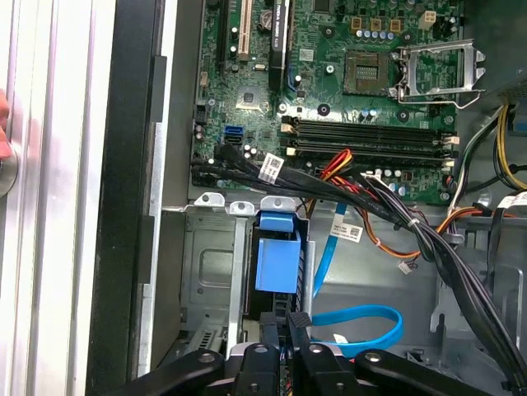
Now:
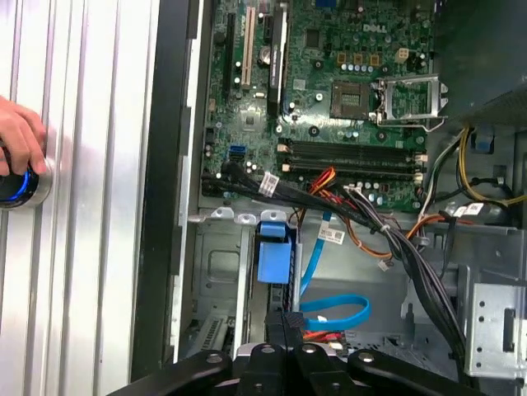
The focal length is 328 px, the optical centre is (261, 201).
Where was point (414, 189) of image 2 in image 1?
[442, 177]
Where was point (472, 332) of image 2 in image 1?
out of view
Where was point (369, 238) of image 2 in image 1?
[390, 236]
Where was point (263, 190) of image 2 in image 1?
[264, 176]
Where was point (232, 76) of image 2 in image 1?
[228, 45]
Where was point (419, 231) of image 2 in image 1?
[450, 227]
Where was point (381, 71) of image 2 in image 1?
[403, 39]
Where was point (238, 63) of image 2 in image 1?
[234, 29]
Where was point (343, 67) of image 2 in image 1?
[359, 34]
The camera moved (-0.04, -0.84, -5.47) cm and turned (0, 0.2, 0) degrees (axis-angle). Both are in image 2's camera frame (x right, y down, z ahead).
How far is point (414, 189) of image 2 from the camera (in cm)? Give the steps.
In image 1: (442, 177)
Lens distortion: small
Without the rotation = (442, 177) rotated by (0, -0.2, 0) degrees = (441, 177)
Disparity in x = 441 - 414 = 27 px
Pixels from centre = 441 - 261 = 180 px
Depth = (focal length * move right - pixels from centre * move ahead) / disparity = (328 * (-0.04) - 180 * (-5.47)) / 27 = (-13.12 - (-984.6)) / 27 = 971.48 / 27 = 36.0 cm
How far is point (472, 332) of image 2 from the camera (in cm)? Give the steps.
In image 1: out of view, so can't triangulate
Estimated depth ≈ 21.4 cm
